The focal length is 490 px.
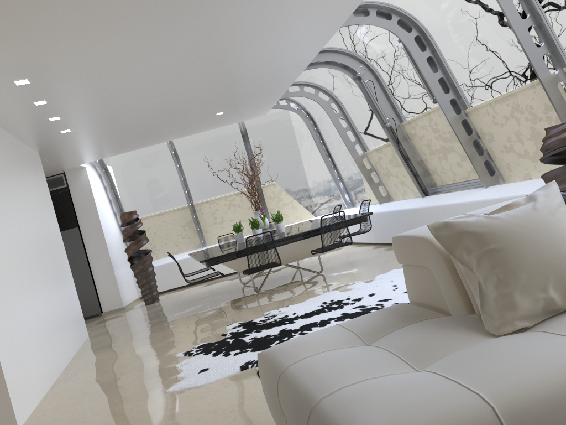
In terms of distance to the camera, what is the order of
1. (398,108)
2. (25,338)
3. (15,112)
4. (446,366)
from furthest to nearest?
(398,108)
(15,112)
(25,338)
(446,366)

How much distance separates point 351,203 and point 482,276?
9.11m

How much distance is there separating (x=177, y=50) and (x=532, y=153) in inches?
158

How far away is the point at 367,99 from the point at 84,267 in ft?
20.5

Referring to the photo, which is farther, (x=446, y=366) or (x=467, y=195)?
(x=467, y=195)

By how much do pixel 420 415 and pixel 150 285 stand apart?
27.9ft

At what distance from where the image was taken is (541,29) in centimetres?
462

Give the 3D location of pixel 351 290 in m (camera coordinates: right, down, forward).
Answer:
(0.80, 0.91, 5.74)

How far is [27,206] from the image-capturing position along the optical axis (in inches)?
236

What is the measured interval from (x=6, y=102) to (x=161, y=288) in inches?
247

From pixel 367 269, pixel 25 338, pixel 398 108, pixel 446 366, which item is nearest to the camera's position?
pixel 446 366

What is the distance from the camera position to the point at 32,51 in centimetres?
398

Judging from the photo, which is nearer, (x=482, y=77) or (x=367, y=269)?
(x=482, y=77)

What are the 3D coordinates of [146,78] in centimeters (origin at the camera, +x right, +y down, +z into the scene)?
(-150, -147, 537)

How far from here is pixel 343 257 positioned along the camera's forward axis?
8.81m

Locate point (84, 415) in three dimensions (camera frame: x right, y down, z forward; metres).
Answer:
(-1.53, 1.56, 3.78)

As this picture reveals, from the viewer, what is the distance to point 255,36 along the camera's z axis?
4.99m

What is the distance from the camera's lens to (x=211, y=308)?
23.2 feet

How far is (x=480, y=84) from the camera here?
5.73 metres

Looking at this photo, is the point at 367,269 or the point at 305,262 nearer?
the point at 367,269

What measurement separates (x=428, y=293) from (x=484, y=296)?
21.4 inches

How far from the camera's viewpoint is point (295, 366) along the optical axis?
2133 mm

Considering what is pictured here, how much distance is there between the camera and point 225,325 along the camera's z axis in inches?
225
